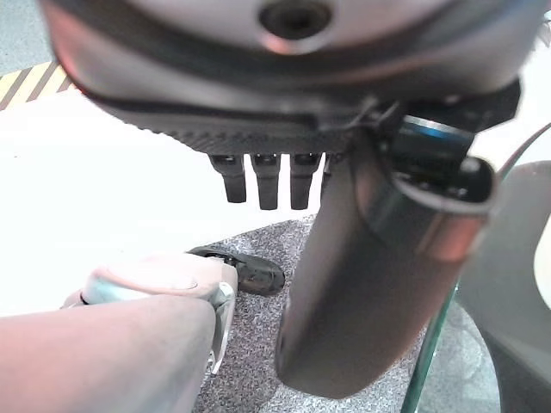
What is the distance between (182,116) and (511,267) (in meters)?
0.235

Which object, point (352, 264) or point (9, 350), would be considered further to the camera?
point (9, 350)

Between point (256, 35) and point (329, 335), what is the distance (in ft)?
0.257

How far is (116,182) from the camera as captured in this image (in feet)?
1.661

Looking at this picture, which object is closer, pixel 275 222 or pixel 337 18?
pixel 337 18

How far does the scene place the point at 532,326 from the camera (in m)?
0.187

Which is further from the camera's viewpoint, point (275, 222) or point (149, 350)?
point (275, 222)

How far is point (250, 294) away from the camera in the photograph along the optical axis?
0.500 m

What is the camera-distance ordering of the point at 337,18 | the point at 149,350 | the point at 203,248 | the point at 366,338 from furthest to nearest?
the point at 203,248 > the point at 149,350 > the point at 366,338 > the point at 337,18

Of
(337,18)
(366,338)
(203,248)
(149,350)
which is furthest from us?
(203,248)

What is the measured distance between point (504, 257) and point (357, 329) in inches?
7.28

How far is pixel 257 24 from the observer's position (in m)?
0.048

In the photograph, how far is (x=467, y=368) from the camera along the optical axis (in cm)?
52.6

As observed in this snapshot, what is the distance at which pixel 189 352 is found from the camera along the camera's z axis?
152mm

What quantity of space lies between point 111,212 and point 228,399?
0.404 m

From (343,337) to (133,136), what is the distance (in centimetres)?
57.8

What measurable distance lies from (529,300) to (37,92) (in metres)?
0.825

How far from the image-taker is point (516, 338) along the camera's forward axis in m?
0.194

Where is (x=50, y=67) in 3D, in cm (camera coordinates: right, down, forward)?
(-49.4, -31.4, 53.8)

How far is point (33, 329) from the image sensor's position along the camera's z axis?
0.334 ft

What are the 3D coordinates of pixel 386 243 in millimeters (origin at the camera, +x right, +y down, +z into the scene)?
(23, 6, 60)

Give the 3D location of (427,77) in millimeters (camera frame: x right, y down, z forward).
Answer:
(29, -29, 54)

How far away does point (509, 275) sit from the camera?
190mm
